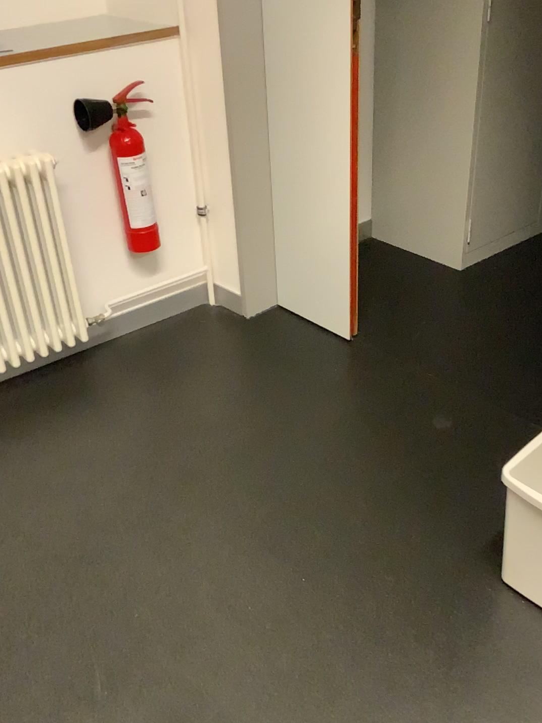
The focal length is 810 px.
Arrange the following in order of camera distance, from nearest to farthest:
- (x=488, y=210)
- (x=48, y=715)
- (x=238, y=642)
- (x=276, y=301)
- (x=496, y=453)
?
(x=48, y=715)
(x=238, y=642)
(x=496, y=453)
(x=276, y=301)
(x=488, y=210)

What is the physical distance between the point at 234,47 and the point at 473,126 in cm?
94

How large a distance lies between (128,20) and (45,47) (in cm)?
48

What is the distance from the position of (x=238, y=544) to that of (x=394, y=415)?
2.22ft

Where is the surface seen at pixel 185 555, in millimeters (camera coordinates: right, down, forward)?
(-206, 467, 1938)

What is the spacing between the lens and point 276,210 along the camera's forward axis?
2.78 meters

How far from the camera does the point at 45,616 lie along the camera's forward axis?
5.90ft

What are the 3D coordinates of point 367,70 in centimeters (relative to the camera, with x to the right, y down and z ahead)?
(38, -115, 321)

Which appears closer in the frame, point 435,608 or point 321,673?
point 321,673

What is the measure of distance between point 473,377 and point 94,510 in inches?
48.2

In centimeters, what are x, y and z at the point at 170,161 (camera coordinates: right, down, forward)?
(-34, -68, 278)

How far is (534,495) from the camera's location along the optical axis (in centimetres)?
167

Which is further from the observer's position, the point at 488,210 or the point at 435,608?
the point at 488,210

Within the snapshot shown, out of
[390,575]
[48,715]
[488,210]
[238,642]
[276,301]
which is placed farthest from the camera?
[488,210]

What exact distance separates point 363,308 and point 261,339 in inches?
16.5

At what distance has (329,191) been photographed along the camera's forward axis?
258 centimetres

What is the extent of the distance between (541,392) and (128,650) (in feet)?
4.75

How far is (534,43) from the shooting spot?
3.02 meters

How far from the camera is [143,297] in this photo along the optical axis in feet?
9.63

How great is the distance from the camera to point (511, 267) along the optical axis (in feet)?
10.6

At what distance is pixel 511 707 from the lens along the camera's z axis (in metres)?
1.53

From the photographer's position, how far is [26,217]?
92.2 inches

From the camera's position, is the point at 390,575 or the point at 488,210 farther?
the point at 488,210
